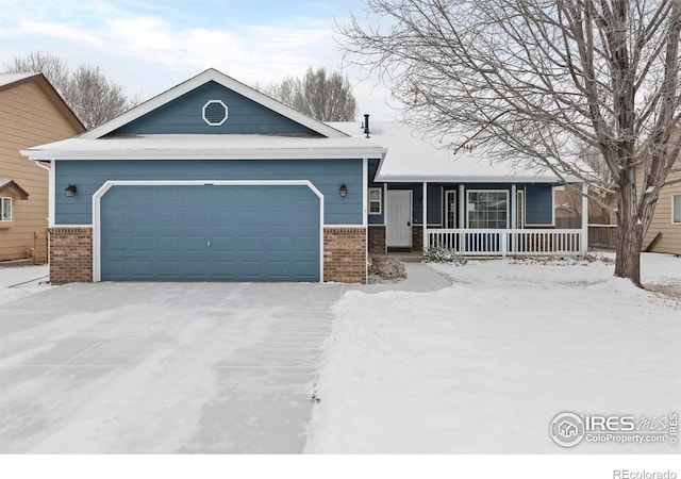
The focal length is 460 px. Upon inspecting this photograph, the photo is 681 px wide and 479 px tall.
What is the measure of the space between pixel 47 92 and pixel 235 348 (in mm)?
16752

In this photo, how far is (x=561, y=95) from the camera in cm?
933

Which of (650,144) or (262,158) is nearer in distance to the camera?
(650,144)

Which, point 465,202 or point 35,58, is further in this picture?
point 35,58

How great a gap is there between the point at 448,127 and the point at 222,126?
545 centimetres

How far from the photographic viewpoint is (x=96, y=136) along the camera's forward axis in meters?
11.2

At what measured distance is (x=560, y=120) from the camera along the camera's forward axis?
9266mm

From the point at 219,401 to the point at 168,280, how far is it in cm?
737

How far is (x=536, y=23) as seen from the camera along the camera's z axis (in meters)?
8.64

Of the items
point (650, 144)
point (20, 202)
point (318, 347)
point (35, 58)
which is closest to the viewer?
point (318, 347)

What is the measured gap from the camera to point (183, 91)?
36.0 ft

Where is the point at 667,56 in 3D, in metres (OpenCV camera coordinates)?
(6.25, -3.49, 8.75)

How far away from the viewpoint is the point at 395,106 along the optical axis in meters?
10.2

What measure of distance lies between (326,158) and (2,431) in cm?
790

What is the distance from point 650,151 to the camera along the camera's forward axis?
9.20 metres

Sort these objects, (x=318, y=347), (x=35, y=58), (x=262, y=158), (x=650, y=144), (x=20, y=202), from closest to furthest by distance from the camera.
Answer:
(x=318, y=347) → (x=650, y=144) → (x=262, y=158) → (x=20, y=202) → (x=35, y=58)

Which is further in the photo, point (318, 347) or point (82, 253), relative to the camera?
point (82, 253)

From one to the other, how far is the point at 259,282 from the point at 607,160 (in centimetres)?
820

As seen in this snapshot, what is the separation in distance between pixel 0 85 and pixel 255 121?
9.48 m

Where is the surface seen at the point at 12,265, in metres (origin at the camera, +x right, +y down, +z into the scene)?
(-10.58, 0.84, 14.76)

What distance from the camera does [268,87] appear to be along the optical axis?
38656mm

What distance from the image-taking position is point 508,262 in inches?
588

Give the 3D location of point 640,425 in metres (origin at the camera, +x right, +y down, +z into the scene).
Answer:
(2.23, 1.38, 3.41)
